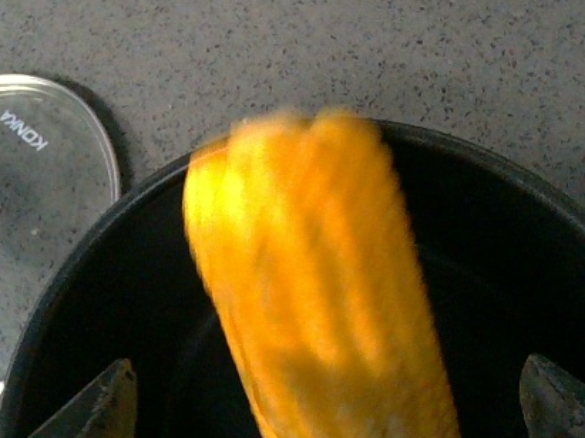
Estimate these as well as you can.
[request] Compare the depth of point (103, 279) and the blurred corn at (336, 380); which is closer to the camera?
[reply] the blurred corn at (336, 380)
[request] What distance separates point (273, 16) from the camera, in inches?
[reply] approximately 10.6 inches
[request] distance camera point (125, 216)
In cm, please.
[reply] approximately 16.2 centimetres
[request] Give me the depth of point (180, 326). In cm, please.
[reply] approximately 21.5 centimetres
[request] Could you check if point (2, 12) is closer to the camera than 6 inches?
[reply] no
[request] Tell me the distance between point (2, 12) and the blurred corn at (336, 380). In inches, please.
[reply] approximately 12.2 inches
